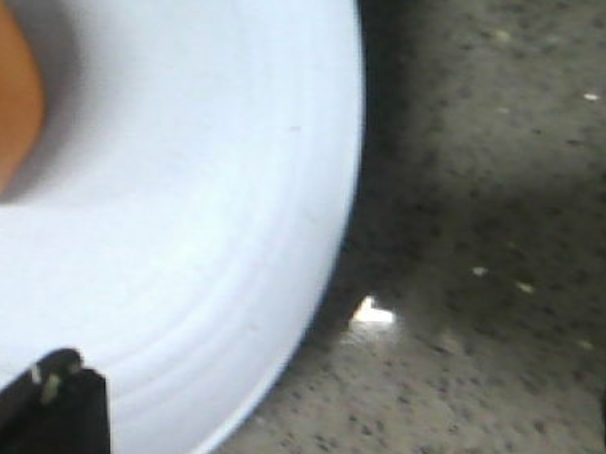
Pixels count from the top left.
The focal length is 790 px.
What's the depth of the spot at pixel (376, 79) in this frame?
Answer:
20.3 centimeters
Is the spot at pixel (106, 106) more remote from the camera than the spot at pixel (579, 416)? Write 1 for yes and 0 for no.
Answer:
1
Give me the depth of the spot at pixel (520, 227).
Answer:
19.3 centimeters
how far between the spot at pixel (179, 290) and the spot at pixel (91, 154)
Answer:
4.8 centimeters
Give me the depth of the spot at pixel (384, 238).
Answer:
20.5 centimeters
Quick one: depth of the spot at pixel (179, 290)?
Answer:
22.3 centimeters
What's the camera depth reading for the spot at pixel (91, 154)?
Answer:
23.1 centimeters
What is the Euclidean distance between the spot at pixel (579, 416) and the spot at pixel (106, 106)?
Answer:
15.2 centimeters
